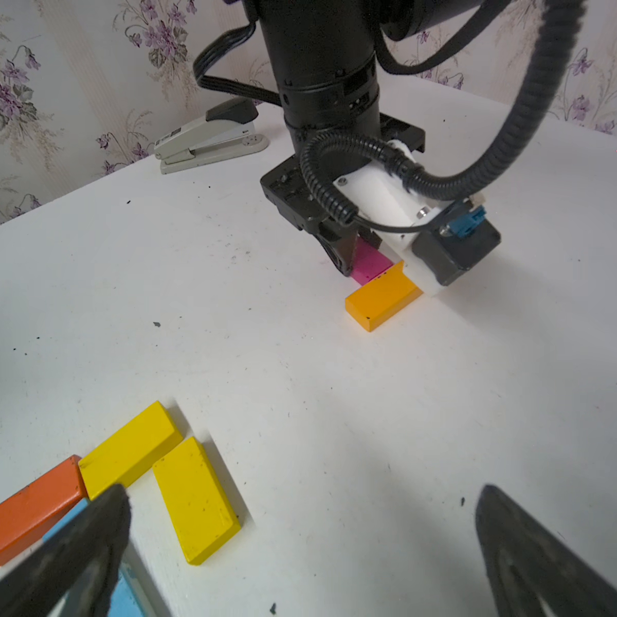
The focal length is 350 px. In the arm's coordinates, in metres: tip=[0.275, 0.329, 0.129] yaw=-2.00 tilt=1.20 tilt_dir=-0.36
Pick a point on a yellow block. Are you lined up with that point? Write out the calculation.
Yellow block: at (201, 512)
Spot straight below the gripper: (329, 568)
Gap right in the picture ≈ -0.071 m
Gap up in the picture ≈ 0.023 m
Picture right, in the arm's axes = (cos(yaw), sin(yaw)) = (cos(-2.00), sin(-2.00)) = (-0.416, -0.909)
Picture up, in the arm's axes = (-sin(yaw), cos(yaw)) = (0.909, -0.416)
Move = gap right · picture right + gap up · picture up = -0.071 · (-0.416, -0.909) + 0.023 · (0.909, -0.416) = (0.050, 0.055) m
Target = tip + move = (0.275, 0.329) + (0.050, 0.055) = (0.325, 0.384) m
Length of the move = √(0.050² + 0.055²) = 0.074 m
Lined up (within 0.02 m)? 0.074 ≥ 0.02, so no
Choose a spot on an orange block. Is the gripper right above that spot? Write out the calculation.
Orange block: at (19, 521)
Spot straight below the gripper: (329, 568)
Gap right in the picture ≈ -0.187 m
Gap up in the picture ≈ 0.020 m
Picture right, in the arm's axes = (cos(yaw), sin(yaw)) = (cos(-2.00), sin(-2.00)) = (-0.416, -0.909)
Picture up, in the arm's axes = (-sin(yaw), cos(yaw)) = (0.909, -0.416)
Move = gap right · picture right + gap up · picture up = -0.187 · (-0.416, -0.909) + 0.020 · (0.909, -0.416) = (0.096, 0.162) m
Target = tip + move = (0.275, 0.329) + (0.096, 0.162) = (0.371, 0.491) m
Length of the move = √(0.096² + 0.162²) = 0.188 m
Lined up (within 0.02 m)? 0.188 ≥ 0.02, so no
